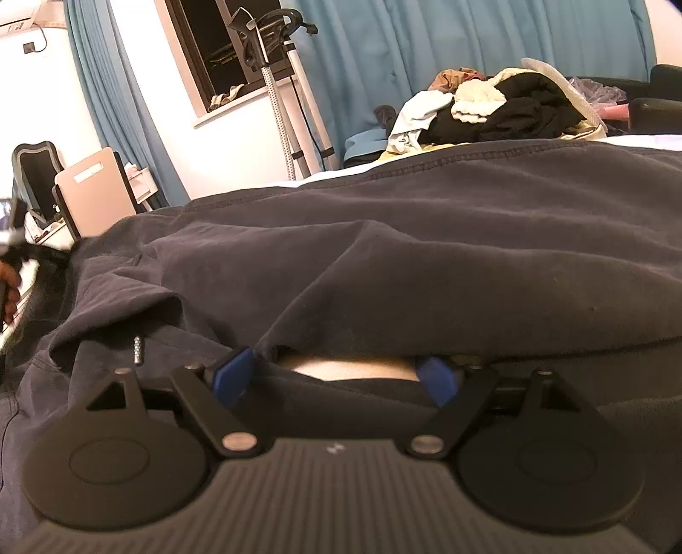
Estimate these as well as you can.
Operator: Range to the spot at pixel <98, 93>?
Robot: 126 cm.
Operator: I'd like the distance from the camera to the spot at pixel <378, 64>.
Robot: 110 cm.
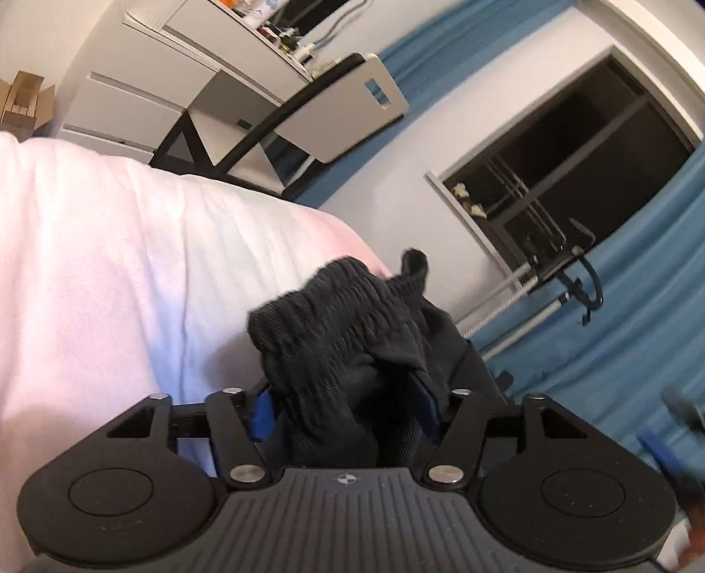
Operator: Range to the spot at pixel <458, 273>?
Robot: 148 cm.
Operator: I'd like the distance from the camera to the spot at pixel <145, 121>.
Robot: 77 cm.
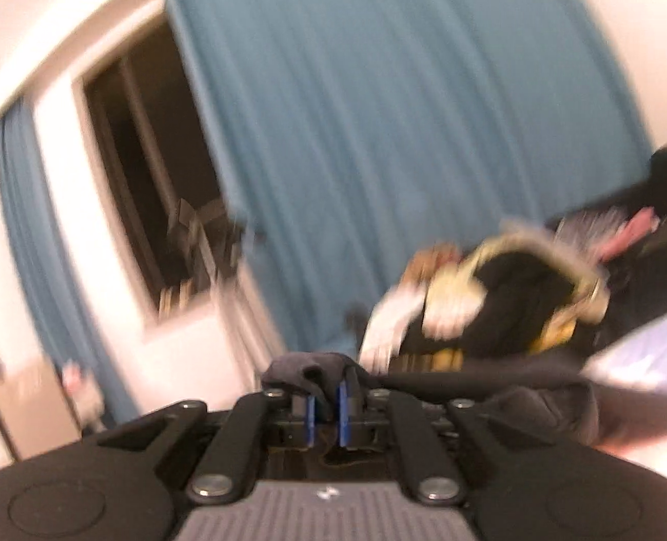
Operator: Range to the spot at pixel <178, 236>?
Robot: 115 cm.
Operator: I'd like the distance from the camera to the spot at pixel <543, 350>.
Robot: 79 cm.
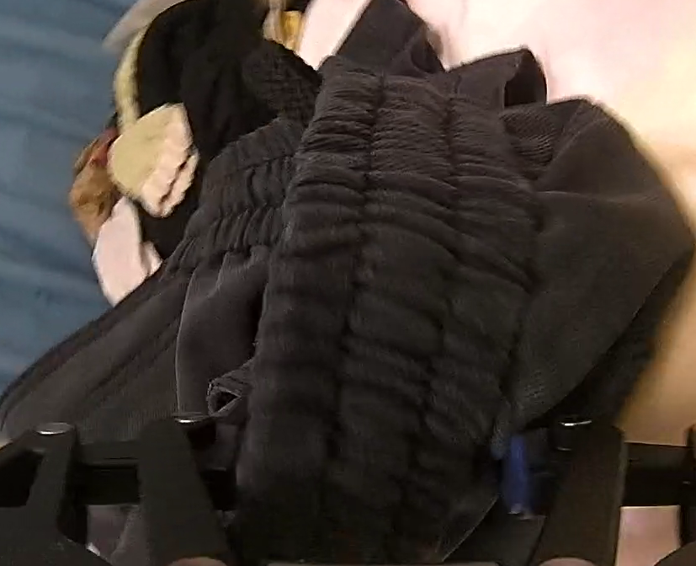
Operator: Range to the spot at pixel <541, 88>?
Robot: 24 cm.
Operator: I'd like the distance from the camera to the spot at pixel <23, 55>.
Robot: 121 cm.
